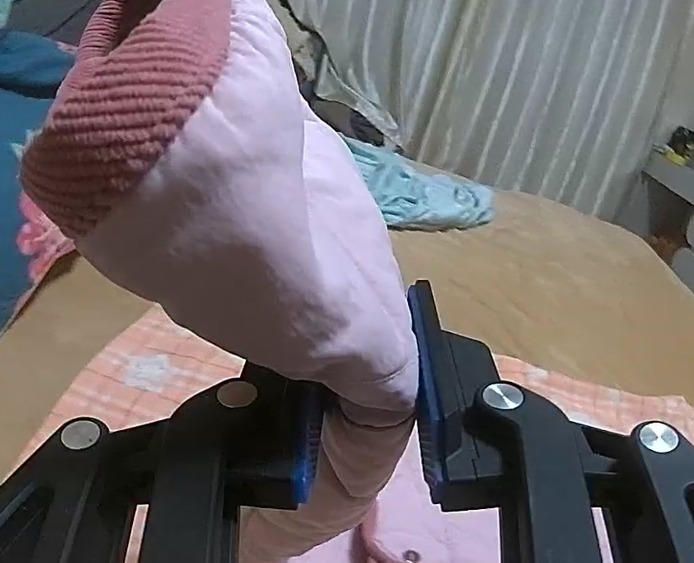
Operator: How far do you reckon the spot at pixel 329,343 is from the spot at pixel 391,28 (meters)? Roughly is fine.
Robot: 2.7 m
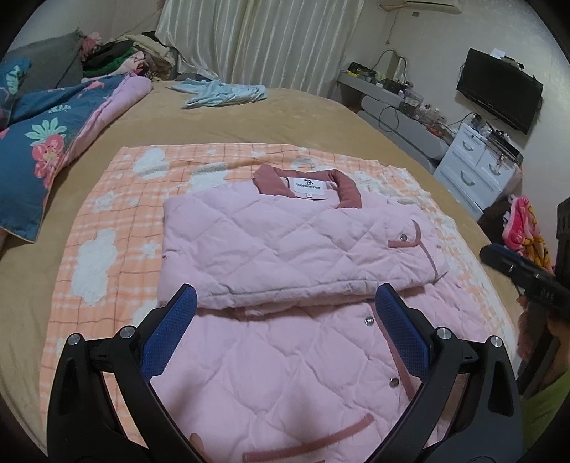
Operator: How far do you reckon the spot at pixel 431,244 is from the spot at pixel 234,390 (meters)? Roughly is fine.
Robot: 0.4 m
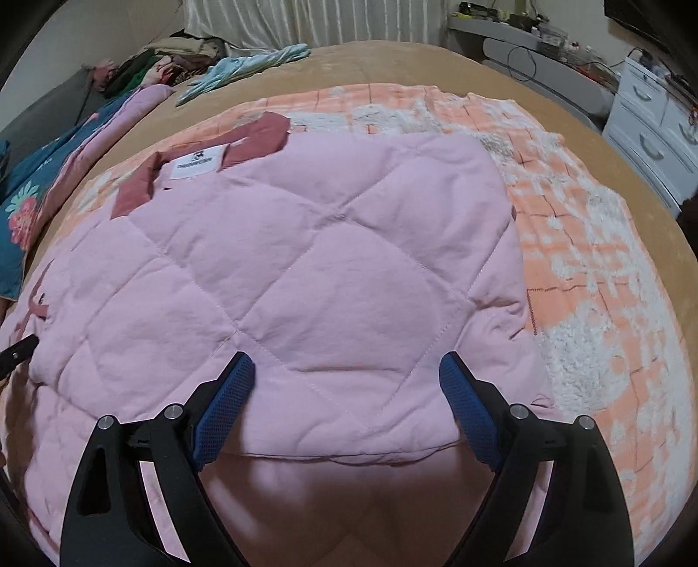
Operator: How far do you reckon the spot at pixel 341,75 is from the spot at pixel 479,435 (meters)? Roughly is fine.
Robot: 0.7 m
